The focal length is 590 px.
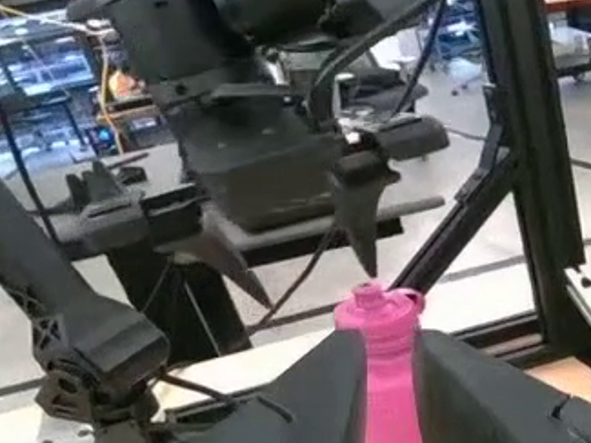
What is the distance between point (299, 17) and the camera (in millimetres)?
263

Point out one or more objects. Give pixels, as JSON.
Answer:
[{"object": "small purple plastic bottle", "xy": [380, 396]}]

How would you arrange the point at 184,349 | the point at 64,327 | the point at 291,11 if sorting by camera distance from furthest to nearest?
the point at 184,349
the point at 64,327
the point at 291,11

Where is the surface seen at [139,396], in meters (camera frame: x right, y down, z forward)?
(-0.124, 0.139, 0.461)

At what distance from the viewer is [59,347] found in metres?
0.42

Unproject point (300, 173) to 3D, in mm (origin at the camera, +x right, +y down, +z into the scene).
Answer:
(3, -22, 278)

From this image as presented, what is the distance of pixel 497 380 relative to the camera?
7.7 cm

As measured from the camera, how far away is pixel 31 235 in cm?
43.8

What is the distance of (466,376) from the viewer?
7.8 centimetres

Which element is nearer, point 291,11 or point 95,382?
point 291,11

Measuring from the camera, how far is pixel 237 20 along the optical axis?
0.27 metres

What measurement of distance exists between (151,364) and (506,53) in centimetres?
36.3

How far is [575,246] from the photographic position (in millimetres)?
505

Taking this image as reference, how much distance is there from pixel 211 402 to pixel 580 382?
35.1cm

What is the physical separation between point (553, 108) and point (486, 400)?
45.5 cm

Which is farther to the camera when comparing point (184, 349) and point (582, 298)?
point (184, 349)

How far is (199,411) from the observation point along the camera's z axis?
0.58 metres
